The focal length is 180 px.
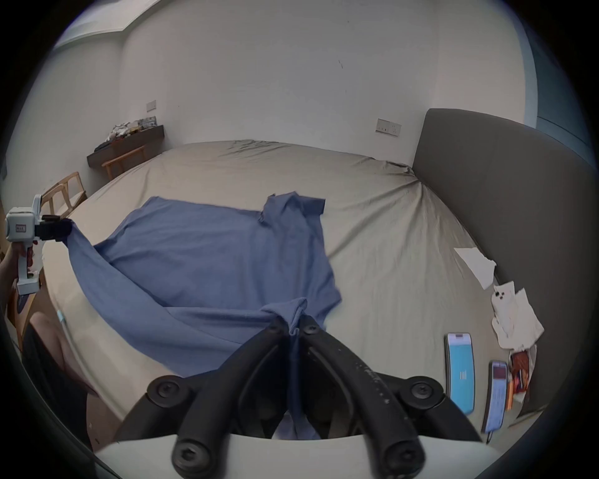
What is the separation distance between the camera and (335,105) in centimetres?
96.4

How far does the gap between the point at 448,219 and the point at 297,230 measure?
2.116 ft

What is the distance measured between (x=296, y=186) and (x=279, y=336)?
1.890 feet

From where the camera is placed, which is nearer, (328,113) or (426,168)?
(426,168)

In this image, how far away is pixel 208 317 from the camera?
225 mm

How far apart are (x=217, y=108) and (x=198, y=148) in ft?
1.254

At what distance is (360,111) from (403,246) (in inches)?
41.60

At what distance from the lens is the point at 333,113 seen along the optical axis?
3.286 ft

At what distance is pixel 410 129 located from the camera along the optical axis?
936 millimetres

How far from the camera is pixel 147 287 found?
0.249 m

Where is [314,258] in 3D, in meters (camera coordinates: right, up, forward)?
(0.029, -0.036, 0.336)

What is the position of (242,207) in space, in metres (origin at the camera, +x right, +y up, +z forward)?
(-0.160, 0.091, 0.477)

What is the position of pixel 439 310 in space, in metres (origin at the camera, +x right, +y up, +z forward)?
(0.283, -0.142, 0.267)

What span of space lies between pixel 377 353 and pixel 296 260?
0.215m

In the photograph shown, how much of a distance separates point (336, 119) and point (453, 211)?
934mm

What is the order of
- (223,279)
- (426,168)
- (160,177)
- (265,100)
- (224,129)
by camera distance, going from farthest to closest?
(224,129)
(265,100)
(426,168)
(160,177)
(223,279)

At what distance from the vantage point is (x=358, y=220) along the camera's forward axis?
47.4 cm

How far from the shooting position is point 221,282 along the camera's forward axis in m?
0.287

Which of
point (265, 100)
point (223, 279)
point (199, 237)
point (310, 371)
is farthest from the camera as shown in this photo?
point (265, 100)

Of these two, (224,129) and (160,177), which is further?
(224,129)

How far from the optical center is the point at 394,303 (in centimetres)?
28.3

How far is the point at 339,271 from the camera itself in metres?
0.335

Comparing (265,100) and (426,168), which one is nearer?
(426,168)
